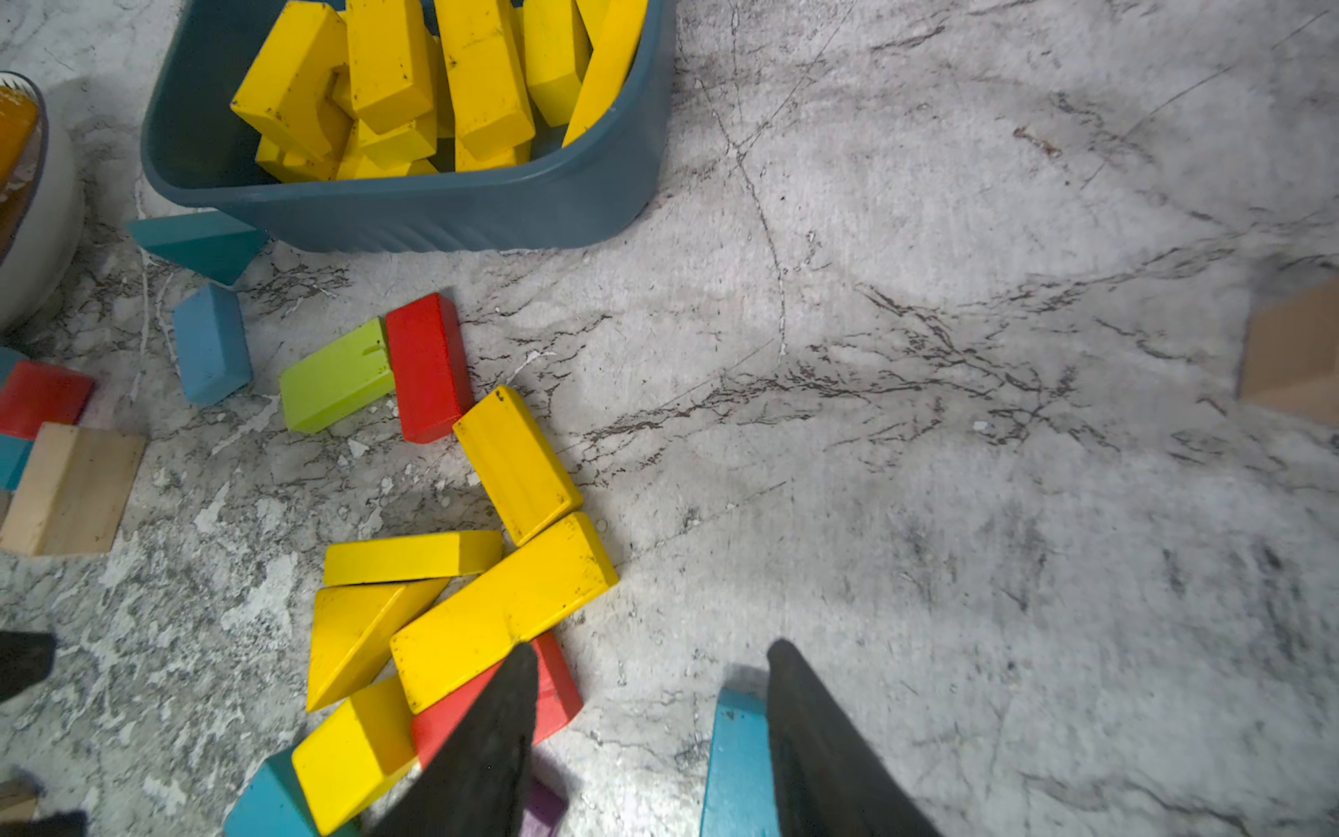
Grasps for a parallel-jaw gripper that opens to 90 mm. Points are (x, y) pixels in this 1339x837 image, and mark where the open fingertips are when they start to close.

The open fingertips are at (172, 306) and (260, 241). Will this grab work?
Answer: No

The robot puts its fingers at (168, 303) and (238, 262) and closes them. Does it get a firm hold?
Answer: No

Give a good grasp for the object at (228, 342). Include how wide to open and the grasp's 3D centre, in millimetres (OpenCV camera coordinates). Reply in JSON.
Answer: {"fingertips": [[172, 386], [271, 320]], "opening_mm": 71, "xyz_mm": [-240, -27, 261]}

